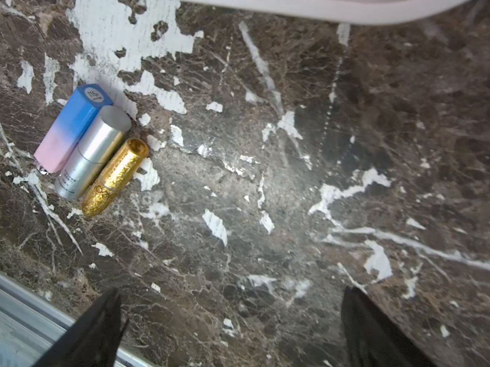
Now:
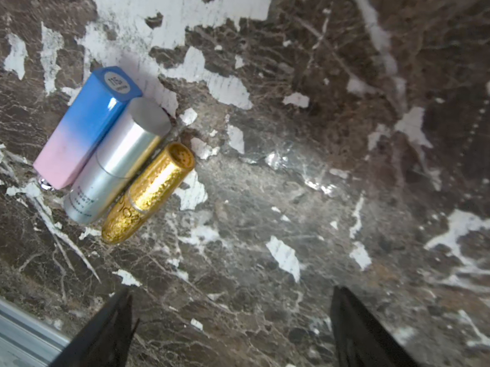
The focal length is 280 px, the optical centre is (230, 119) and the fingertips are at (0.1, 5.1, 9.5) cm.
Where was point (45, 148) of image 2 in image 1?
[42, 142]
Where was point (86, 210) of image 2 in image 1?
[70, 188]
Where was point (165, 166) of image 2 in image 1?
[125, 154]
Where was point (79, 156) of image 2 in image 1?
[66, 148]
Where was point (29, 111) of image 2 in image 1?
[33, 117]
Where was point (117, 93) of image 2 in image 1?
[93, 102]
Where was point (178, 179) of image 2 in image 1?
[135, 164]
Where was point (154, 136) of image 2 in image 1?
[118, 132]
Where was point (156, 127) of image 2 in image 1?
[121, 126]
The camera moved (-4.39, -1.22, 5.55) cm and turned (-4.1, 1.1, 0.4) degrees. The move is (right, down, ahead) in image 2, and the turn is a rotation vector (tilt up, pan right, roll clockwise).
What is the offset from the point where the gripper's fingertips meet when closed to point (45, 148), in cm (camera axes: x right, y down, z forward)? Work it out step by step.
Same point in image 1: (42, 142)
Lens distortion: small
With the camera's turn undone = (42, 142) rotated by (4.1, -1.1, -0.4) degrees = (35, 123)
Parallax in y = 123 - 148 = -25 px
Pixels from centre = 123 - 119 = 4 px
Depth = (focal length · move down - pixels from centre · move ahead) / parallax = (280 · (-1.22) - 4 · 5.55) / (-25) = (-341.6 - 22.2) / (-25) = -363.8 / (-25) = 14.6 cm
Right of the camera = (x - centre x) · depth / focal length = (45 - 230) · 14.6 / 280 = -9.6 cm
Down from the camera = (y - centre y) · depth / focal length = (148 - 119) · 14.6 / 280 = 1.5 cm
From the fingertips = (right, down, depth) - fingertips = (-9.6, 1.5, 14.6) - (0.1, 5.1, 9.5) = (-9.7, -3.6, 5.1) cm
Between the fingers? no
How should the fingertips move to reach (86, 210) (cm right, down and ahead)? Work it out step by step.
Same point in image 1: (70, 188)
Lens distortion: small
With the camera's turn undone = (70, 188) rotated by (4.1, -1.1, -0.4) degrees = (66, 169)
Parallax in y = 169 - 210 = -41 px
Pixels from centre = 169 - 119 = 50 px
Depth = (focal length · move down - pixels from centre · move ahead) / parallax = (280 · (-1.22) - 50 · 5.55) / (-41) = (-341.6 - 277.5) / (-41) = -619.1 / (-41) = 15.1 cm
Right of the camera ≈ -7.8 cm
Down from the camera ≈ 4.6 cm
From the fingertips = (right, down, depth) - fingertips = (-7.8, 4.6, 15.1) - (0.1, 5.1, 9.5) = (-7.9, -0.5, 5.6) cm
Between the fingers? no
